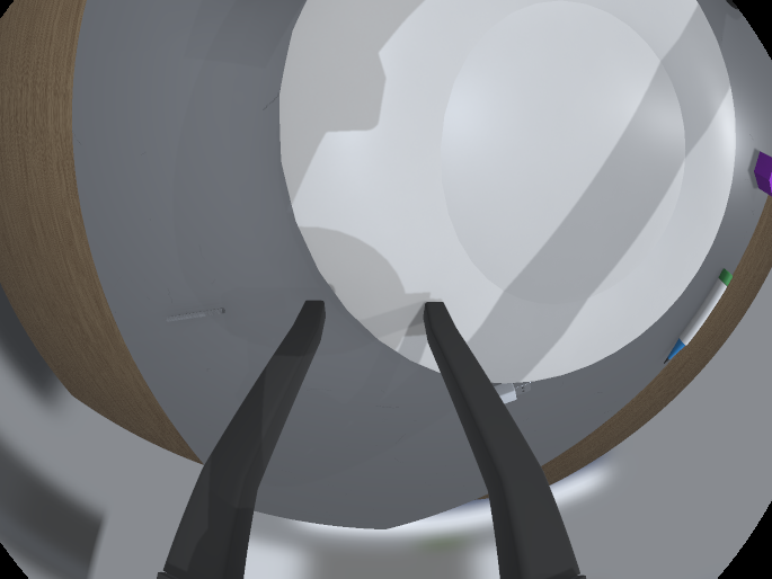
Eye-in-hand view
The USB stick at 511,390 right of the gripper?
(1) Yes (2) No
1
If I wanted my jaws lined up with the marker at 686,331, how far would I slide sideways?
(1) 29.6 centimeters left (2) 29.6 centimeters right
2
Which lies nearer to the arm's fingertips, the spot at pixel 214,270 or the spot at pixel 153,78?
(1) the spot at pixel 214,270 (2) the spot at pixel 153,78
1
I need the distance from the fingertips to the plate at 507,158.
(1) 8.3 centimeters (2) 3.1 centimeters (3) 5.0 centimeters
1
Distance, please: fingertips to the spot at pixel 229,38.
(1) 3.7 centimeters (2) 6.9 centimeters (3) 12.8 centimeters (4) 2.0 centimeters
3
